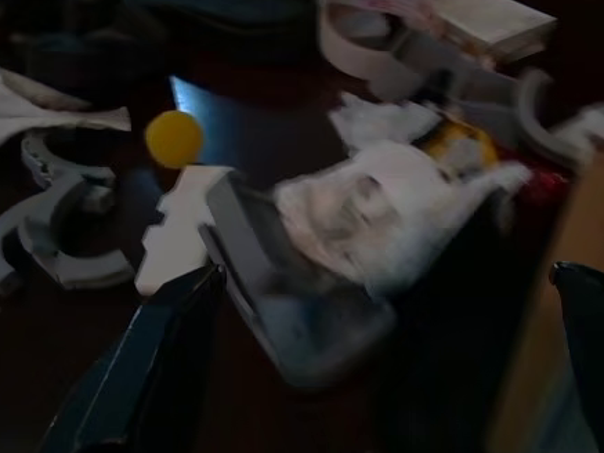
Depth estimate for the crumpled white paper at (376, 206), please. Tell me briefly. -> Roughly 9.5 in from the viewpoint.
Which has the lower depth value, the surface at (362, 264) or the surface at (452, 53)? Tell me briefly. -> the surface at (362, 264)
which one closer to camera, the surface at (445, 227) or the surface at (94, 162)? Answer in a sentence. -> The surface at (445, 227) is nearer.
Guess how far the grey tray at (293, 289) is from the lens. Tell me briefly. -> Close to 8.4 in.
